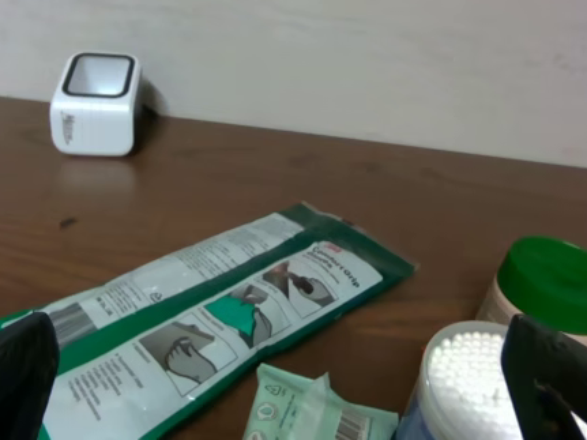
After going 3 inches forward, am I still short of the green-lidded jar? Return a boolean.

true

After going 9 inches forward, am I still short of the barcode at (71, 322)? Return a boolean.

false

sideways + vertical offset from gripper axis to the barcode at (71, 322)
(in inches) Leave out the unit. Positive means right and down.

-5.2, 4.8

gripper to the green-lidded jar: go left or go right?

right

